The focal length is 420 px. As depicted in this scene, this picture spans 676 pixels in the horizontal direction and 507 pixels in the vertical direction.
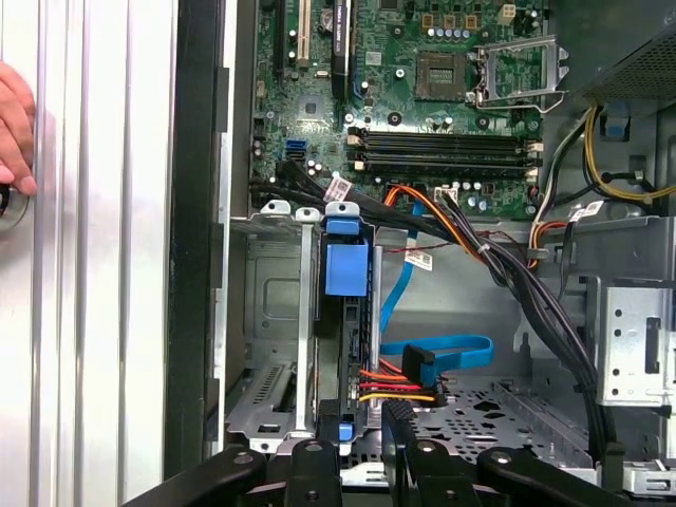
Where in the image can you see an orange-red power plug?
(417, 370)

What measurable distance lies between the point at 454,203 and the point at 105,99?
0.324 m

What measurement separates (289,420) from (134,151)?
0.926ft

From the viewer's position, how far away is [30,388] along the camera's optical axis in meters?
0.378

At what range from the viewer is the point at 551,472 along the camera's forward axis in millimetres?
103

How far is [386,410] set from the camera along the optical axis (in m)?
0.154

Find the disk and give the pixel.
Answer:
(361, 354)

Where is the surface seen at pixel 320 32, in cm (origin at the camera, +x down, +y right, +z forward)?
(-19.4, -1.3, 35.5)

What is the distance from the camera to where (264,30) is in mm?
358

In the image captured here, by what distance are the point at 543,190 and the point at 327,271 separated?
0.246 m

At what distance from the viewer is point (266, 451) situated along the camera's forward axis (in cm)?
21.6

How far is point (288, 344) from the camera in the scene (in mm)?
370

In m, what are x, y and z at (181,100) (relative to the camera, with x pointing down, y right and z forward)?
(-0.076, -0.074, 0.199)

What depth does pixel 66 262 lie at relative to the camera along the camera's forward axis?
1.240ft

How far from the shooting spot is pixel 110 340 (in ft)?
1.240

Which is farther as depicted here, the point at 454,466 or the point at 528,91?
the point at 528,91

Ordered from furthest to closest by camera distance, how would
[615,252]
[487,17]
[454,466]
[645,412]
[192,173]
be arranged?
[487,17]
[615,252]
[645,412]
[192,173]
[454,466]

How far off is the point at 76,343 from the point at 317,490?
0.369m

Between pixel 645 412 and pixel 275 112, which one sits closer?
pixel 645 412
